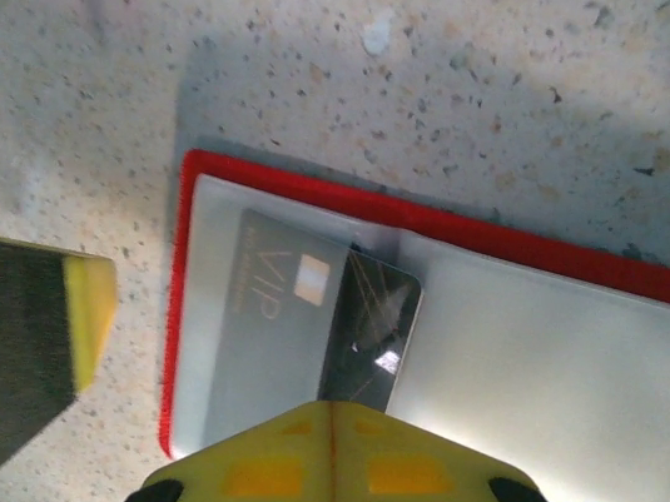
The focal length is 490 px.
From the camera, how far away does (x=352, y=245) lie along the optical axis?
0.122 metres

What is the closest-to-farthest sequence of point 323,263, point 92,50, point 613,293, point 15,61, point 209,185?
point 613,293, point 323,263, point 209,185, point 92,50, point 15,61

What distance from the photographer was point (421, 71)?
0.110 m

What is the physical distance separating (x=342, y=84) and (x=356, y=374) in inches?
2.82

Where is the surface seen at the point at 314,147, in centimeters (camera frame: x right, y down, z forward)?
(-0.5, -2.7, 12.7)

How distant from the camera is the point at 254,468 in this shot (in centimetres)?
7.1

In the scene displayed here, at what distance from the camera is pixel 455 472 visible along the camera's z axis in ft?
0.214

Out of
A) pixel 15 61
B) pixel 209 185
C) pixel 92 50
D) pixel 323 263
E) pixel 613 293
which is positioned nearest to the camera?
pixel 613 293

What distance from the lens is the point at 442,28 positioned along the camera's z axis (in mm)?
106

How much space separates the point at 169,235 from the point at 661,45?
5.48 inches

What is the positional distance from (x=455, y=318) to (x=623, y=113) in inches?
2.04

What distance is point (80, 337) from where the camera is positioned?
0.114m

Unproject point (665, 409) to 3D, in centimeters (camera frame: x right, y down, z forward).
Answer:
(6.1, 2.9, 9.1)

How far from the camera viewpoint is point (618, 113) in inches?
3.58

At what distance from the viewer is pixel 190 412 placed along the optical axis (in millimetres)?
160

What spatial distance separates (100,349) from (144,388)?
6.3cm

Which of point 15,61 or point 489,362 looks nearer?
point 489,362

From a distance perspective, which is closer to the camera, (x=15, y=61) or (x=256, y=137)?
(x=256, y=137)

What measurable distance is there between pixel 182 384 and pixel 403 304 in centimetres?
8.9

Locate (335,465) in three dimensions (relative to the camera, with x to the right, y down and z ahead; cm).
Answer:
(0.0, 2.9, 6.7)

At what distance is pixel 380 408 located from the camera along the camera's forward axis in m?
0.118

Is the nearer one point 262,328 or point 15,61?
point 262,328
